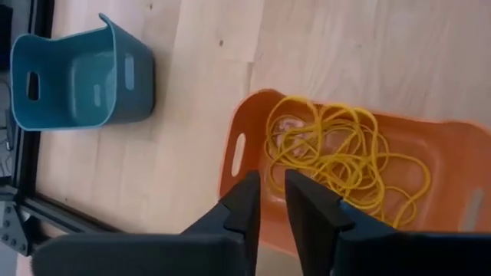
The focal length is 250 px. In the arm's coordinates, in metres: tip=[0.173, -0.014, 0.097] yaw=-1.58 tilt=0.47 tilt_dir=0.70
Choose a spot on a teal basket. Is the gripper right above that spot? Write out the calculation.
Teal basket: pixel (82, 73)
Where the gripper would land: (299, 162)
Gap right in the image ≈ -0.269 m
Gap up in the image ≈ 0.105 m
Image right, in the arm's axes = (cos(yaw), sin(yaw)) = (cos(-1.58), sin(-1.58)) = (-0.009, -1.000)
Image up, in the arm's axes = (-sin(yaw), cos(yaw)) = (1.000, -0.009)
Move = gap right · image right + gap up · image up = -0.269 · (-0.009, -1.000) + 0.105 · (1.000, -0.009) = (0.107, 0.268) m
New position = tip + move = (0.173, -0.014) + (0.107, 0.268) = (0.280, 0.254) m
Distance to move = √(0.107² + 0.268²) = 0.289 m
Lined up (within 0.02 m)? 0.289 ≥ 0.02, so no
